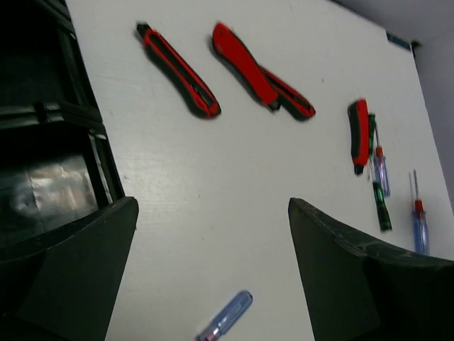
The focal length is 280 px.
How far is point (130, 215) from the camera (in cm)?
14.2
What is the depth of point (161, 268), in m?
0.323
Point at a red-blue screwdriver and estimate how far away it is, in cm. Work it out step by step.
Location: (227, 320)
Endpoints: (219, 313), (232, 325)
Apparent size = √((232 - 219)² + (325 - 313)²) = 18 px
Real size ≈ 2.2 cm
Distance = focal length × real size / apparent size = 280 × 2.2 / 18 = 34.2 cm
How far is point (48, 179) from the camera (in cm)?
28.5
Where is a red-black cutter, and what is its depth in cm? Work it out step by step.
Location: (177, 71)
Endpoints: (140, 22), (213, 117)
Apparent size = √((213 - 140)² + (117 - 22)²) = 120 px
Real size ≈ 15.8 cm
Distance = focal length × real size / apparent size = 280 × 15.8 / 120 = 36.9 cm
